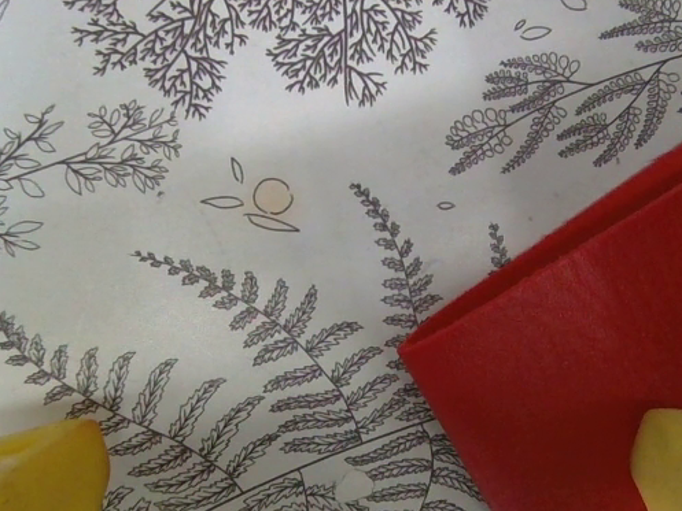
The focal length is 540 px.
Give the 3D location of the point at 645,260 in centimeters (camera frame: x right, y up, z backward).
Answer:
(5.3, -0.1, -9.0)

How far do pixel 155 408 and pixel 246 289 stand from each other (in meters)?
0.028

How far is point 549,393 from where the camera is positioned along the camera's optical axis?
0.091 meters

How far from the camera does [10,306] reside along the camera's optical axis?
10.3 centimetres

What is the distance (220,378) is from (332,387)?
0.022 meters

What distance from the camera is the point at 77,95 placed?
103mm

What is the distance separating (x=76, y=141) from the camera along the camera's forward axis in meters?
0.103

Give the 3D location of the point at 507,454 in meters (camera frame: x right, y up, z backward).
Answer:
(0.029, -0.035, -0.092)

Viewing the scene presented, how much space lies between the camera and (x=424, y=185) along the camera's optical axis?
0.342ft

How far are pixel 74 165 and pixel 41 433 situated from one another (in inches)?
1.92

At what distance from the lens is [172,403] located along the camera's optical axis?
103 mm

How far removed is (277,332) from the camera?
0.340ft

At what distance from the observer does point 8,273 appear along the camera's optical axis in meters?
0.103

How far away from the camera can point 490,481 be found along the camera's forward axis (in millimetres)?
93

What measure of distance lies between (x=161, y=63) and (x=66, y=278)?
0.045 m

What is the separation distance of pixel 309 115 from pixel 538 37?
0.160ft

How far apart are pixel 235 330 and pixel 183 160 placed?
3.4cm

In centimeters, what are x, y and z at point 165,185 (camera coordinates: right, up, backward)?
(-3.4, 1.3, -10.4)
